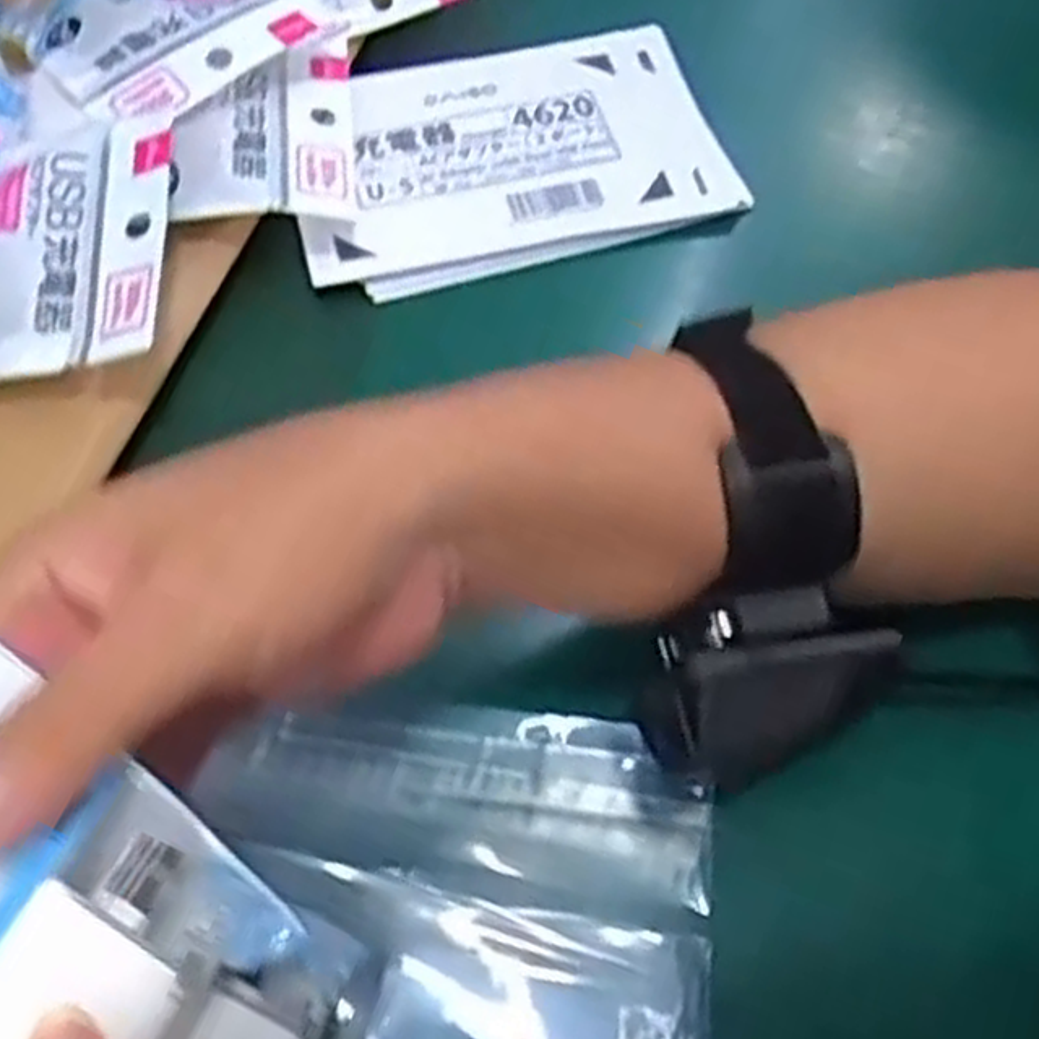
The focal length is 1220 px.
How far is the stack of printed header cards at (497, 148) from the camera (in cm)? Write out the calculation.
Edge pixels: (297, 228), (709, 125)
True span ≈ 16.7 cm
Span in the image = √((709 - 297)² + (228 - 125)²) = 425 px
Distance = focal length · true span / span in the image = 1220 · 16.7 / 425 = 47.9 cm
